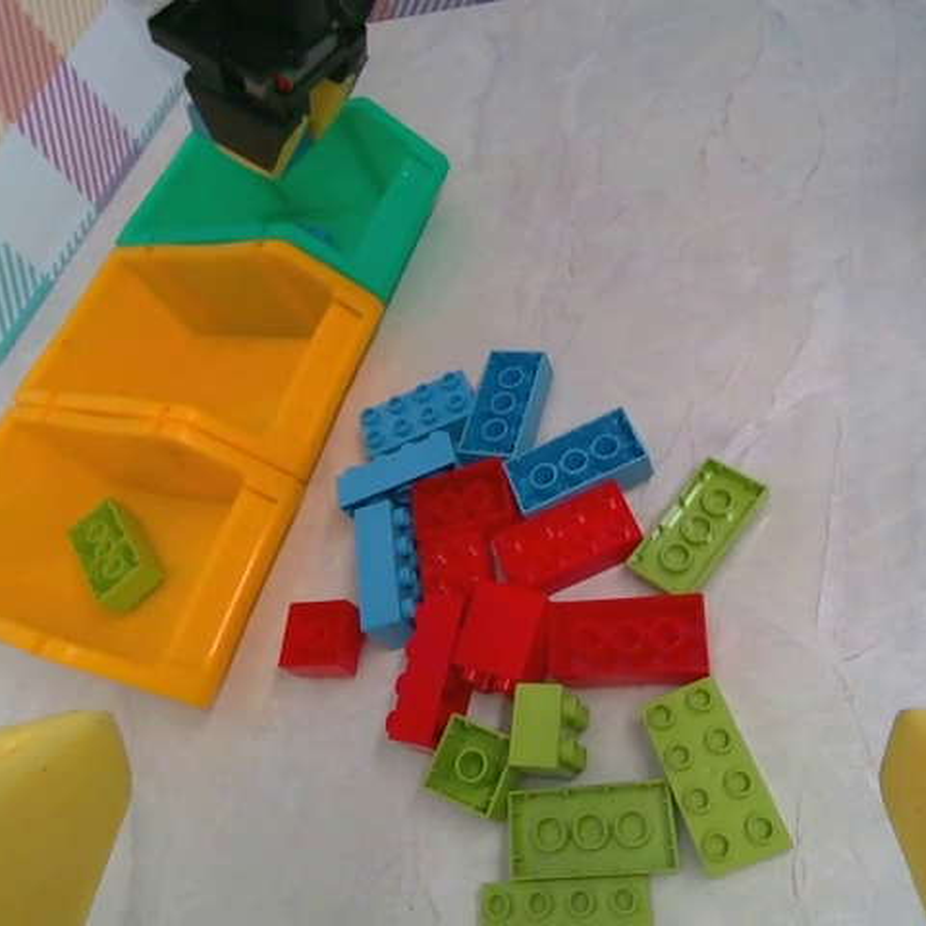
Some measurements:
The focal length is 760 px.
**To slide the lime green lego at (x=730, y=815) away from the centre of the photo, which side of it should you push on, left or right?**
left

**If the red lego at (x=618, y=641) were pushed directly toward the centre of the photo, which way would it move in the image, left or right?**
left

